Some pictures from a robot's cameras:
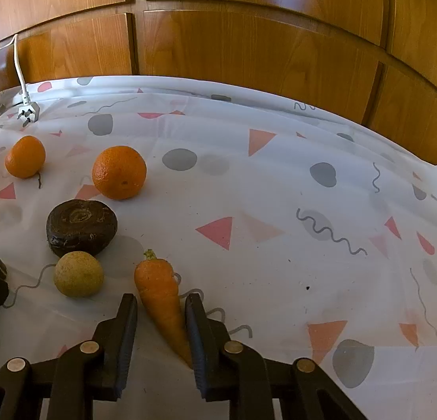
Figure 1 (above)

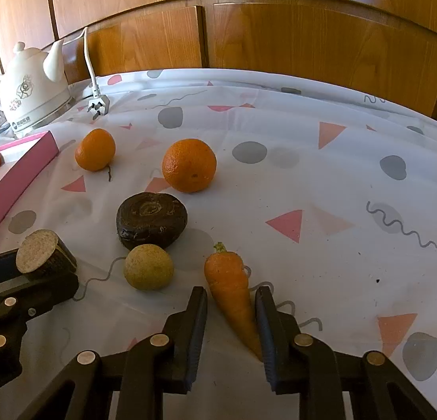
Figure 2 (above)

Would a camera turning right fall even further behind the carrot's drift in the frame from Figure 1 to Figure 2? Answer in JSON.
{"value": "no"}
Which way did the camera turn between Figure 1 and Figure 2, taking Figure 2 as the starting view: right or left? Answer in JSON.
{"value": "right"}
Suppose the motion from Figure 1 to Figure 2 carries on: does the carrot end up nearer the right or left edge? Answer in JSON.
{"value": "right"}
